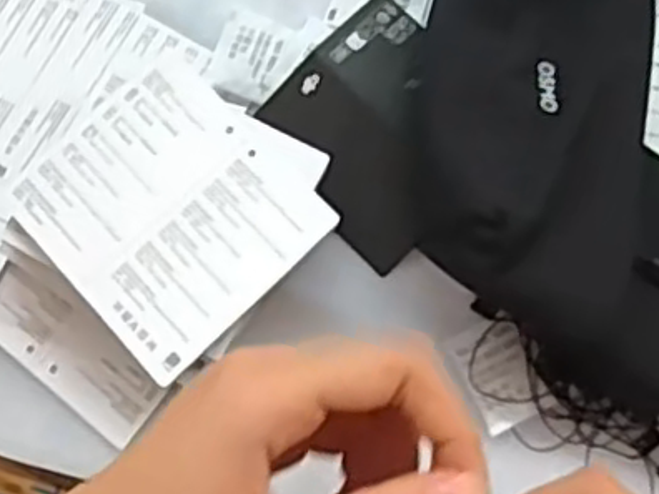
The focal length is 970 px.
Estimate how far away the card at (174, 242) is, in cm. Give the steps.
Opposite edges: (73, 124), (243, 316)
True size ≈ 9.9 cm
Size in the image = √((243 - 73)² + (316 - 124)²) = 256 px
Distance = focal length × true size / size in the image = 970 × 9.9 / 256 = 37.5 cm
